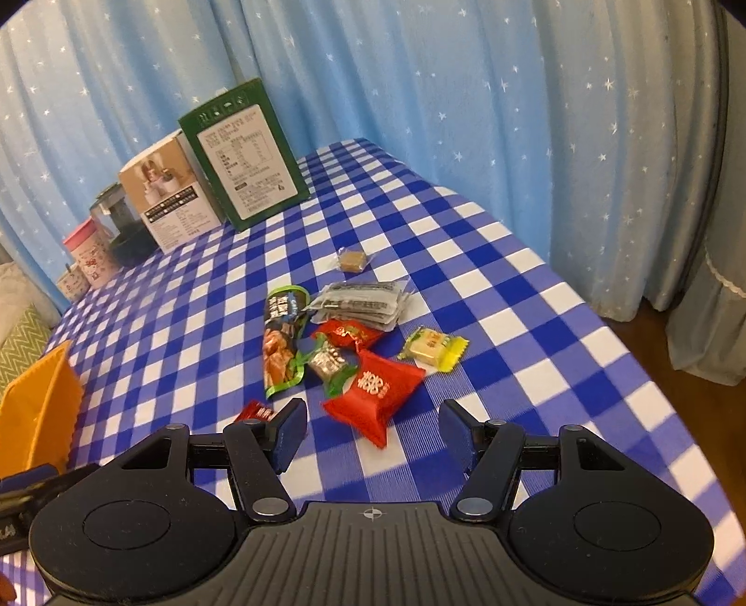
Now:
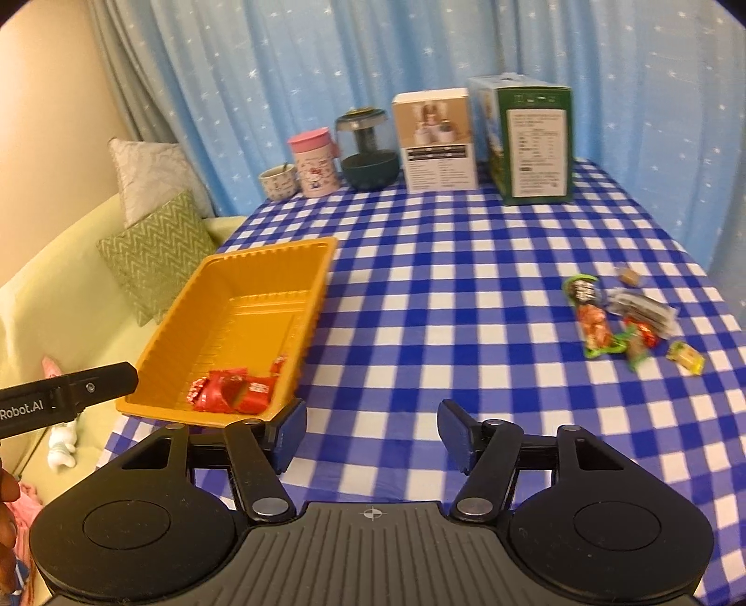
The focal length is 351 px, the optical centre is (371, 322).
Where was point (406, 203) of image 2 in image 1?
[157, 267]
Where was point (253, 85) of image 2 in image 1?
[49, 186]
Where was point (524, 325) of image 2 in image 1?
[213, 376]
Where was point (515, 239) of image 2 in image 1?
[231, 271]
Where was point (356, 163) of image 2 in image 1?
[118, 242]
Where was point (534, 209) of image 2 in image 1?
[266, 223]
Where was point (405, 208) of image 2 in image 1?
[155, 274]
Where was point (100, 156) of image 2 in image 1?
out of view
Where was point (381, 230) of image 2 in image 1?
[129, 308]
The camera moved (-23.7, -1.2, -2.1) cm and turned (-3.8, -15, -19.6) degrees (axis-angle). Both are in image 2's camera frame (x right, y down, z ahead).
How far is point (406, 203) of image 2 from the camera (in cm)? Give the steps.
Same point in image 1: (157, 267)
Lens distortion: too large to triangulate
Depth by eye ≈ 61.7 cm
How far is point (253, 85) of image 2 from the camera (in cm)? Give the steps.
Same point in image 1: (49, 186)
Lens distortion: too large to triangulate
Depth by eye ≈ 88.4 cm
